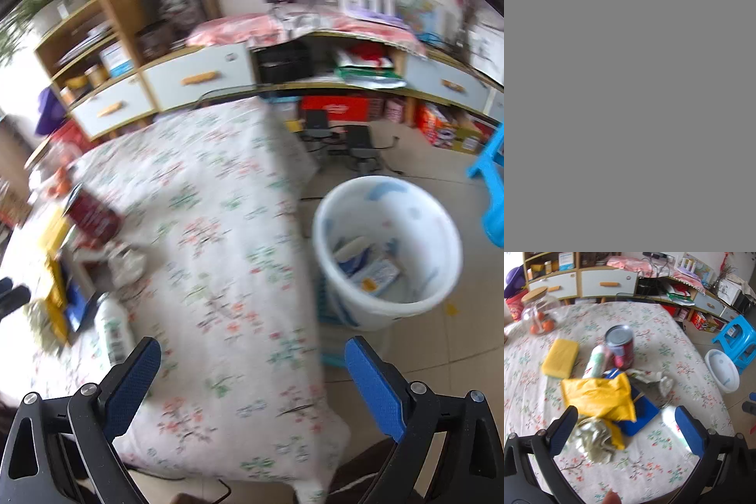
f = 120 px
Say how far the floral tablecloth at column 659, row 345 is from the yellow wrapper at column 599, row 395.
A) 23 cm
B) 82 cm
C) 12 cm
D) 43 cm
A
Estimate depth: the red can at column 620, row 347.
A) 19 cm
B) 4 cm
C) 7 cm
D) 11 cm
A
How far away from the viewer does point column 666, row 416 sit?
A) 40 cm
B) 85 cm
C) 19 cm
C
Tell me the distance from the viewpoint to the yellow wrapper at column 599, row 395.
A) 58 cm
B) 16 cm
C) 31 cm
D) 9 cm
B
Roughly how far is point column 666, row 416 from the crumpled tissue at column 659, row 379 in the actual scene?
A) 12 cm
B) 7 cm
B
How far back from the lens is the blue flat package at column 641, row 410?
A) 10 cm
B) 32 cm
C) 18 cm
C
